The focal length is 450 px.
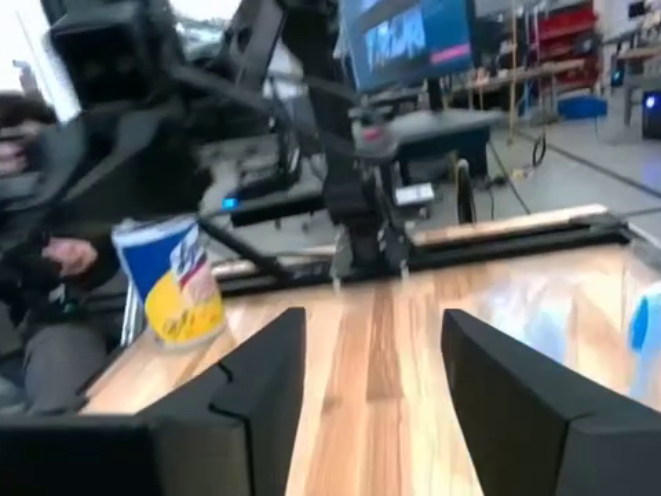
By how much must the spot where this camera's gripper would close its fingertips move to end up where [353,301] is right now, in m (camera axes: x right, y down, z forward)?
(0.022, 0.058, 0.540)

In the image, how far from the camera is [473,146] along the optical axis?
3.648ft

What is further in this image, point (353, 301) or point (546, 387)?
point (353, 301)

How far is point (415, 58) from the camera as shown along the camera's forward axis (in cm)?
106.8

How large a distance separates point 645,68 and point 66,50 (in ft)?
19.52

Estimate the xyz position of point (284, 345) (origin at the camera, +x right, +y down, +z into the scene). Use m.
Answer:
(-0.009, 0.018, 0.083)

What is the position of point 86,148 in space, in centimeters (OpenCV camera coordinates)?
(-12.5, -5.1, 22.6)

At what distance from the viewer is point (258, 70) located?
1.378 ft

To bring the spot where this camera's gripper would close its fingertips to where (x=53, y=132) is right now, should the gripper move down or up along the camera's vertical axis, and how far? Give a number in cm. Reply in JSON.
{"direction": "up", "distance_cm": 7.9}

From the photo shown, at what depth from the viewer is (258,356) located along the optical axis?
0.08m

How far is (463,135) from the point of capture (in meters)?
1.10

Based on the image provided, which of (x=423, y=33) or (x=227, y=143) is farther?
(x=423, y=33)

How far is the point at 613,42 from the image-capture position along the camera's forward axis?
4867mm

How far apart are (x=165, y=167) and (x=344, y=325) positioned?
1.296 ft

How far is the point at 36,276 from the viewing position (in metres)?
0.79

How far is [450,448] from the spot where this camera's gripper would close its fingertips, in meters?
0.31

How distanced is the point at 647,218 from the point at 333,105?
2.90 meters

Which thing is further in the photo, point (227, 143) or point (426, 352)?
point (426, 352)

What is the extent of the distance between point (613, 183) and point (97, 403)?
388.6cm

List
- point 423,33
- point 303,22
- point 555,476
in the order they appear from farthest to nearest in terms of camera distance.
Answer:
point 423,33, point 303,22, point 555,476

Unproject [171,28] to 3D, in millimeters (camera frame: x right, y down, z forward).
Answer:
(-92, -127, 257)

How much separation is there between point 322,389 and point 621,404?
433mm

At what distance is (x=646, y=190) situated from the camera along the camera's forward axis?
3.14 m

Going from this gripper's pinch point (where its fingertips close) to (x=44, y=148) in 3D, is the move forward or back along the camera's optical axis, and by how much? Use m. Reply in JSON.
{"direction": "forward", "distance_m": 0.124}

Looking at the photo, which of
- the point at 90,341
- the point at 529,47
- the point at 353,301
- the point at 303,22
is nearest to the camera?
the point at 303,22

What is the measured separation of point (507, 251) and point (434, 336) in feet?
0.76

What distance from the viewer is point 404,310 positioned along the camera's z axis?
1.947ft
